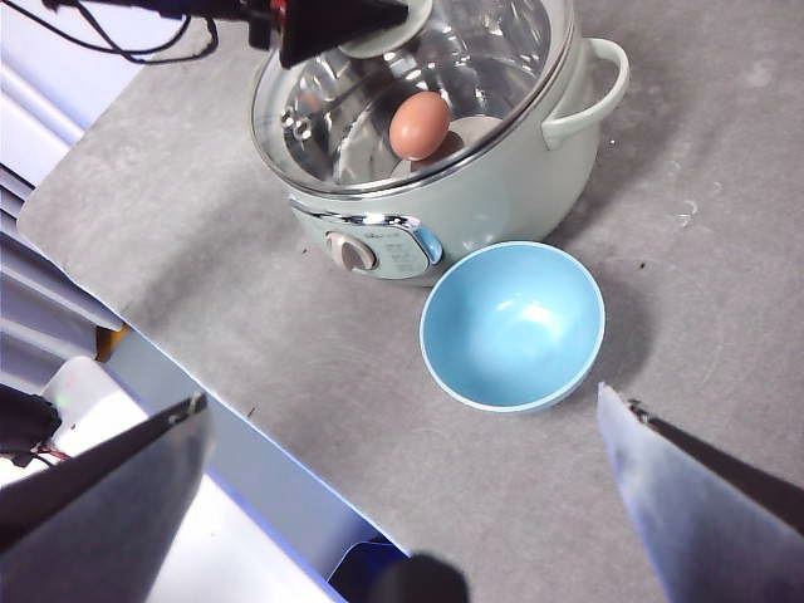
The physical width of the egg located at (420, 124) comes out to 4.4 centimetres.
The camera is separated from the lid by 44.5 centimetres.
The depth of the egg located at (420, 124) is 43.2 centimetres.
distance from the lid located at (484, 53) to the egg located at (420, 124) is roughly 7.9 centimetres
